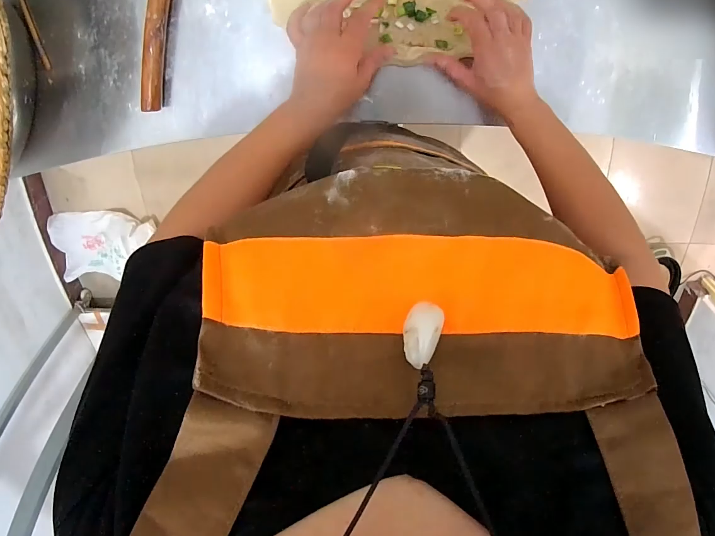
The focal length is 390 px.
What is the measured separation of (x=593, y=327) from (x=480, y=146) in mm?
1139

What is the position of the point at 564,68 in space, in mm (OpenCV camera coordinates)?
(257, -252, 389)

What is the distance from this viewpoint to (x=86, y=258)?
1464 mm

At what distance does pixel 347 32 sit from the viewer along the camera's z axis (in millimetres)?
333

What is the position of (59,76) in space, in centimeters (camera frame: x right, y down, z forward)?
(-46.2, -29.0, 40.7)

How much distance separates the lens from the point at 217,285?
7.27 inches

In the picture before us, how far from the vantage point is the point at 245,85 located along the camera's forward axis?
1.398 feet

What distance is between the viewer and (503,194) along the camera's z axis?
222 mm

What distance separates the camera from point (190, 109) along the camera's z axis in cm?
44.1

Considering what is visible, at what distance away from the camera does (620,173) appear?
1.209 m

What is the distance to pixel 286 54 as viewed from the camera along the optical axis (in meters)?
0.411

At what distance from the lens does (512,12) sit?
30.1 centimetres

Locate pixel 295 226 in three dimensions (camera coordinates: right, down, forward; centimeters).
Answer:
(-3.4, -2.3, 21.0)

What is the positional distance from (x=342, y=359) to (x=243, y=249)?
77mm

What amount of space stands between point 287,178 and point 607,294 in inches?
10.64
